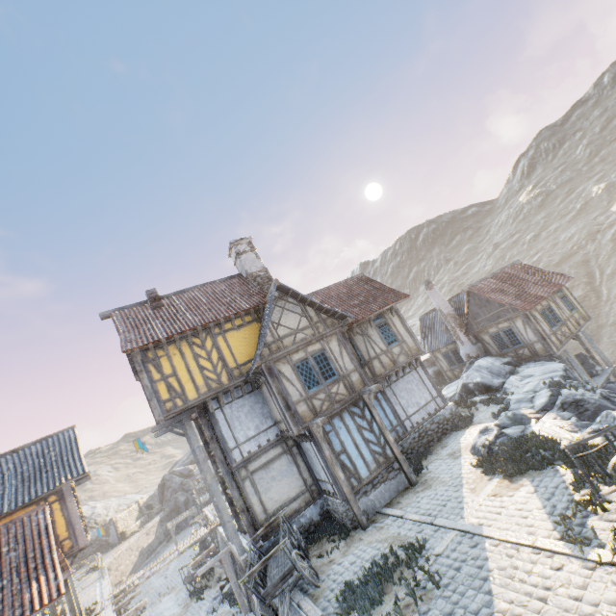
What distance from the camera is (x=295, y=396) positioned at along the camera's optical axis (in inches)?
491

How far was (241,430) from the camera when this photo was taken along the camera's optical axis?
1338 centimetres

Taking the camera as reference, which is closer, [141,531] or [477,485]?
[477,485]

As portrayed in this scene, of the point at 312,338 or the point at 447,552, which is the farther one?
the point at 312,338

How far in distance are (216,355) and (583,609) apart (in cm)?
1260

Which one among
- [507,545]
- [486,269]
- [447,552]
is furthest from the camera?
[486,269]

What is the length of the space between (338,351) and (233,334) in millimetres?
4971

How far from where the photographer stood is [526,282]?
21828 millimetres

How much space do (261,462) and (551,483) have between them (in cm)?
999

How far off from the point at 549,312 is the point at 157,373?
911 inches

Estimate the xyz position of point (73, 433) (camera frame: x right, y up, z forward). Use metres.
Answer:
(-13.64, -7.31, 17.92)

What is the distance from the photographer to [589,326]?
37.3 meters

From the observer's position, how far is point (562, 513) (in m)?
6.75

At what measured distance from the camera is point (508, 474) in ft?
30.8

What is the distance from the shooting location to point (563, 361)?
1950cm

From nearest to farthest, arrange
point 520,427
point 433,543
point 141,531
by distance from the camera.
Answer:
point 433,543 → point 520,427 → point 141,531

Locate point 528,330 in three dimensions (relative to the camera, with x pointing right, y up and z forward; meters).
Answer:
(13.82, -1.41, 19.27)

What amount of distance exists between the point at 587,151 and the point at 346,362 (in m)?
102

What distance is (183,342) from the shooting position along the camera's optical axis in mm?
13508

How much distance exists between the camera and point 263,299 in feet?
51.1

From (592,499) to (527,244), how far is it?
7471 centimetres

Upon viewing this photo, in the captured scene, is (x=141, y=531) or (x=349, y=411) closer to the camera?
(x=349, y=411)

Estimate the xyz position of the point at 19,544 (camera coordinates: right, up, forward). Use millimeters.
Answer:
(-10500, -8607, 11219)
